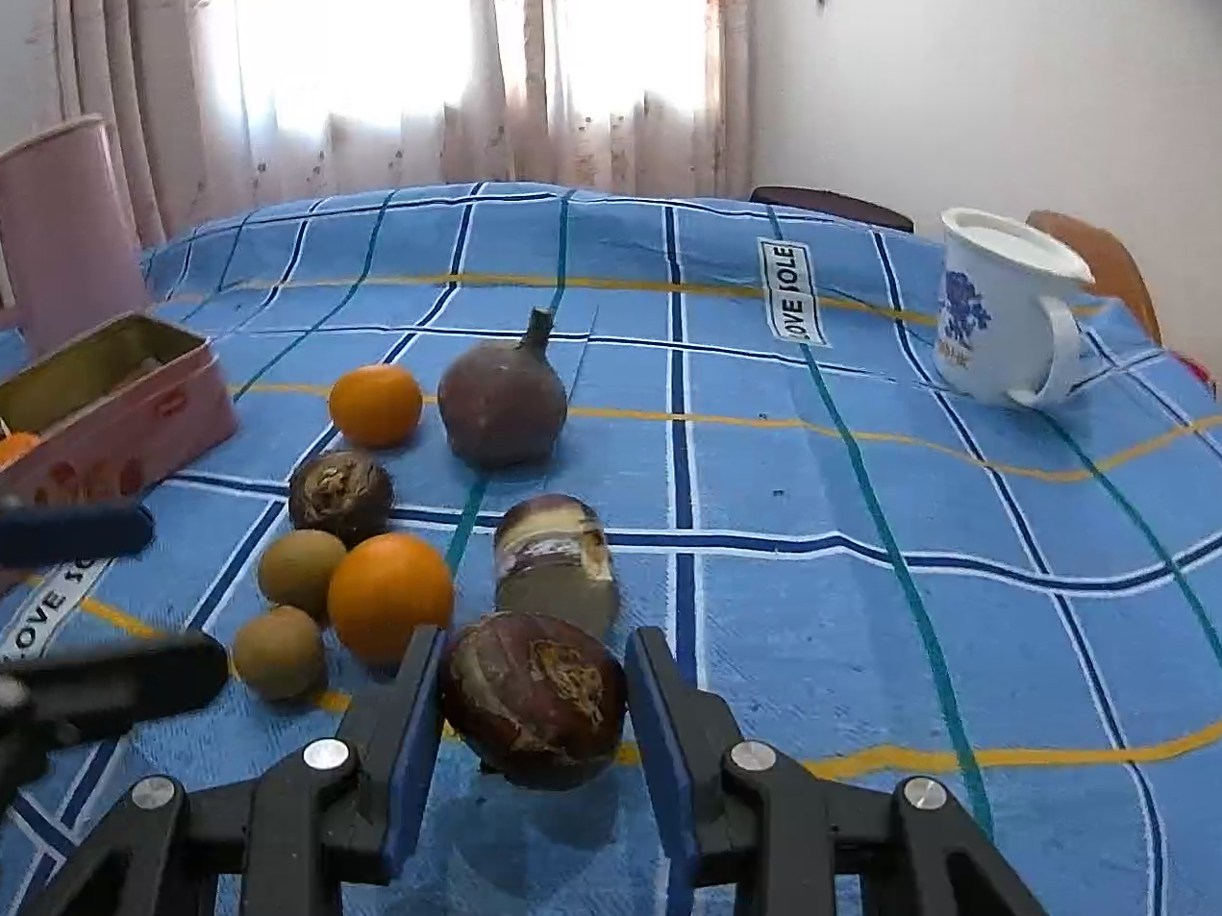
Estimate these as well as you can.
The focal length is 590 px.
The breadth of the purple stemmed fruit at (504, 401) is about 4.7 centimeters.
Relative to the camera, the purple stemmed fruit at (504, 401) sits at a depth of 20.8 centimeters.
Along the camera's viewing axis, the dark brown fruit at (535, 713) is 9.7 centimeters out.
